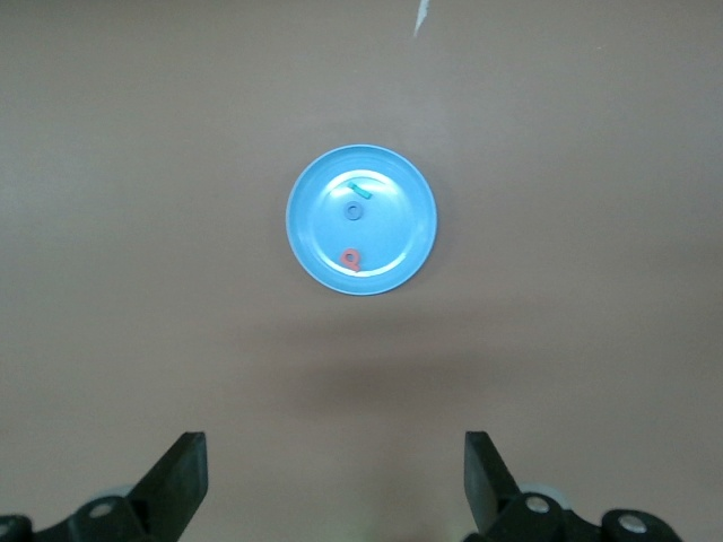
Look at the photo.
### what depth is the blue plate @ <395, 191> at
The depth is 22.9 in.

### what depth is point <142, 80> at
The depth is 23.2 in.

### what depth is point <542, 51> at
The depth is 21.9 in.

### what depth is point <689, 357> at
The depth is 23.7 in.

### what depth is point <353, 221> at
The depth is 23.3 in.

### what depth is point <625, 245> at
The depth is 23.1 in.

